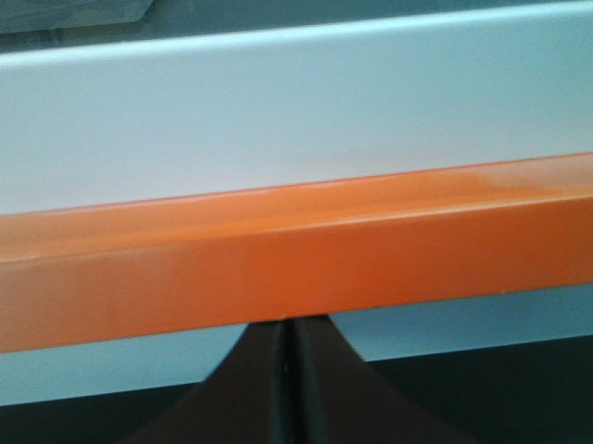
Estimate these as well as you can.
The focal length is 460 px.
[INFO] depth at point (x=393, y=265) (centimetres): 10
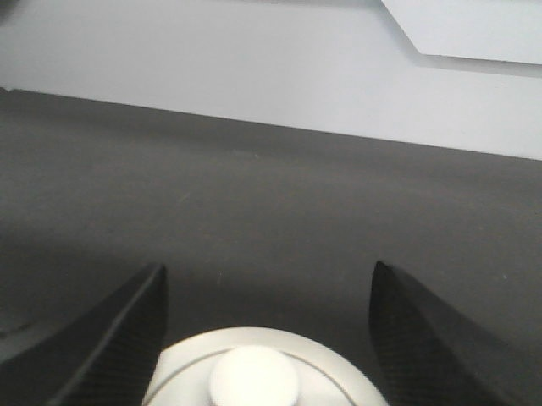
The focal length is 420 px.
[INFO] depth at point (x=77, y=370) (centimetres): 7
